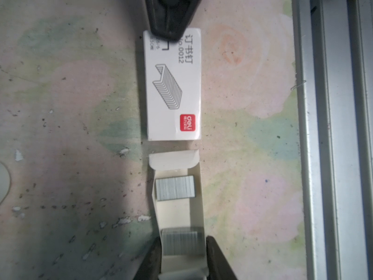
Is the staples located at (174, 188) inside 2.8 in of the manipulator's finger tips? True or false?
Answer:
True.
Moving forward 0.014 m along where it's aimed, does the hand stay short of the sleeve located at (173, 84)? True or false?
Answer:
True.
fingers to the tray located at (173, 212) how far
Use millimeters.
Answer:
roughly 20 mm
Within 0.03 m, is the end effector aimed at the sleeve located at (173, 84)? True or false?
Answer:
False.
